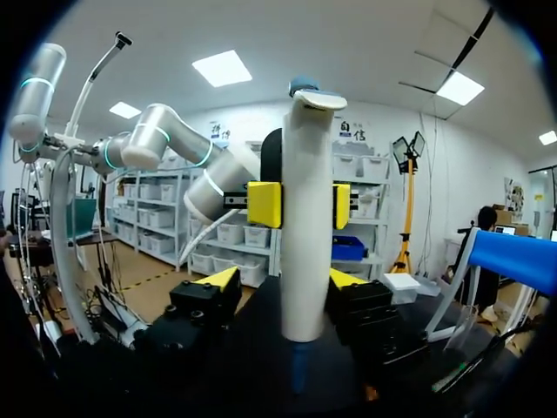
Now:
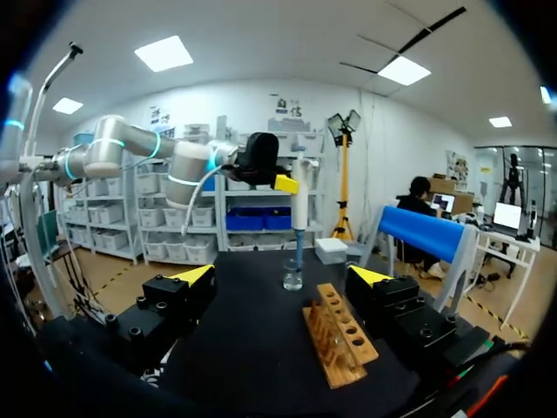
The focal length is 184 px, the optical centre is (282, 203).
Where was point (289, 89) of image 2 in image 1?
[351, 111]
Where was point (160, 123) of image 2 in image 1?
[220, 138]
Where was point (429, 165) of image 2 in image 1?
[488, 195]
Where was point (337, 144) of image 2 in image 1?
[401, 171]
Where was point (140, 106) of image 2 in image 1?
[200, 120]
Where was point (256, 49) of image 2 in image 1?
[315, 67]
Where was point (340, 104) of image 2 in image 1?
[403, 128]
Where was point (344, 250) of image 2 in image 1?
[414, 288]
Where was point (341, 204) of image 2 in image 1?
[404, 236]
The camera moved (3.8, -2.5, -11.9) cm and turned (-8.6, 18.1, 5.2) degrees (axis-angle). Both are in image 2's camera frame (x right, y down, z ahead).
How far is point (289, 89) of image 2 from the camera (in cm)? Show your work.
Match in image 1: (351, 111)
Lens distortion: too large to triangulate
Estimated depth ≈ 232.2 cm
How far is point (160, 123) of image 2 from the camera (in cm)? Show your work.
Match in image 1: (220, 138)
Lens distortion: too large to triangulate
Estimated depth ≈ 217.1 cm
